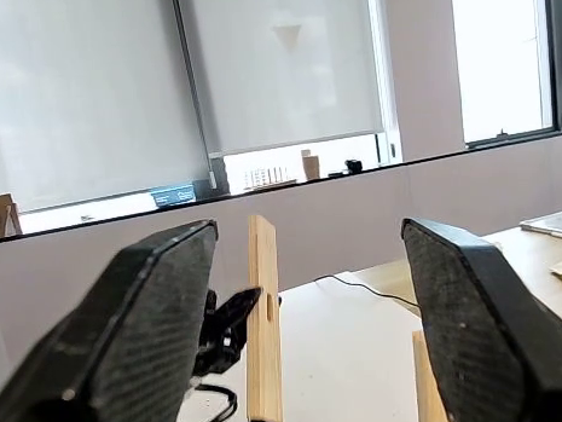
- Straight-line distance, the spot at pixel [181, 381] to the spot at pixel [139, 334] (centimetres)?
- Roughly 2.1 cm
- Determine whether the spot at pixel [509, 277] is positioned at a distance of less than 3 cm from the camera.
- No
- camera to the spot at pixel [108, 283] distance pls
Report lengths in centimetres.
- Roughly 6.7 cm
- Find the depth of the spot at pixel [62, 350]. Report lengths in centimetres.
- Roughly 5.8 cm
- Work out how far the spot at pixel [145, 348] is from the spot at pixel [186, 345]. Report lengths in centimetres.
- Roughly 1.7 cm
